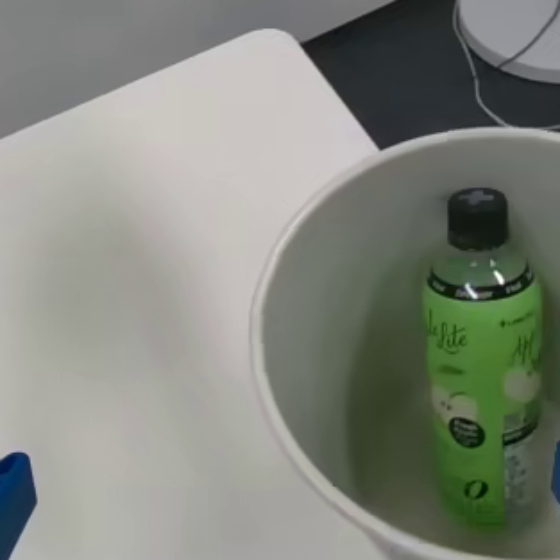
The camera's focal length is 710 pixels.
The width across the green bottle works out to 5.8 centimetres.
